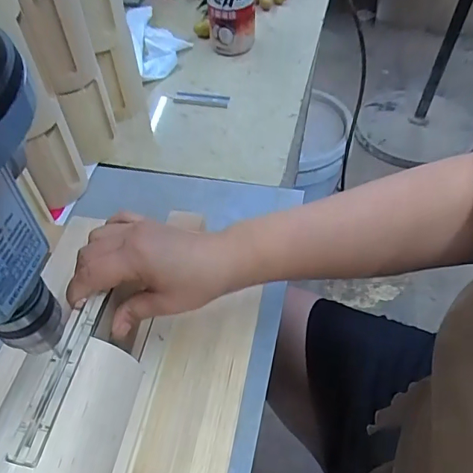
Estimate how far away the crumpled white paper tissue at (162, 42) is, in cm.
67.8
